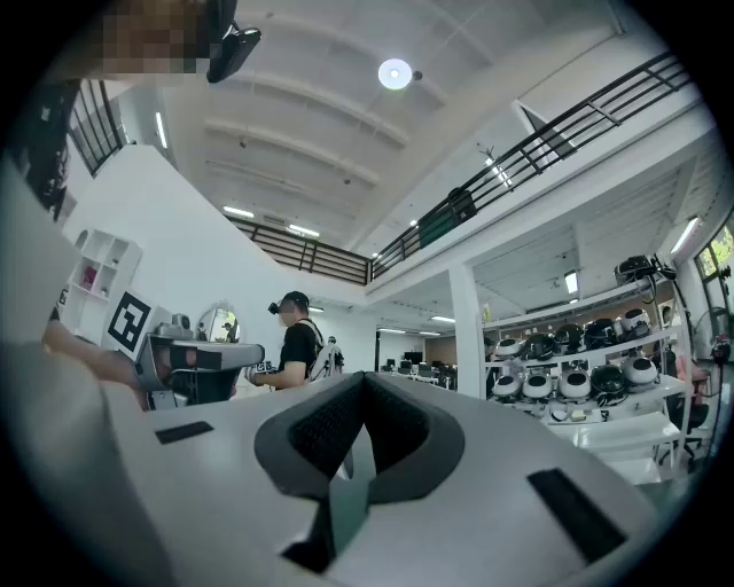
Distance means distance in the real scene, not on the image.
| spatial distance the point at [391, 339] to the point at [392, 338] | 0.09 metres |
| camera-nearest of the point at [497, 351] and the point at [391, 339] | the point at [497, 351] |
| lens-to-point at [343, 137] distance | 3.75 metres |
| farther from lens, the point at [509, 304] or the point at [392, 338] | the point at [392, 338] |
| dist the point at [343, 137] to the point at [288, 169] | 1.95 metres |
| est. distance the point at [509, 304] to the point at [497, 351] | 3.57 metres |
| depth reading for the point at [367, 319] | 5.36 metres |
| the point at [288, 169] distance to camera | 4.42 metres |
